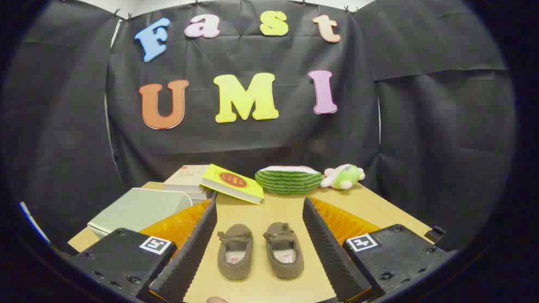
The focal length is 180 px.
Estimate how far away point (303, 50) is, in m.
0.992
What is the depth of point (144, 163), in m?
0.959
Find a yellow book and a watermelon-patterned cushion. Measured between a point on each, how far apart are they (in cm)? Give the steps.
Yellow book: at (222, 180), depth: about 71.3 cm
Watermelon-patterned cushion: at (282, 180), depth: about 73.6 cm
Gap in the image plane: about 25.5 cm
Depth gap = 73.6 - 71.3 = 2.3 cm
Distance = sqrt(gap in the image plane^2 + depth gap^2) = sqrt(25.5^2 + 2.3^2) = 25.6 cm
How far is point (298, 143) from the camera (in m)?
1.047
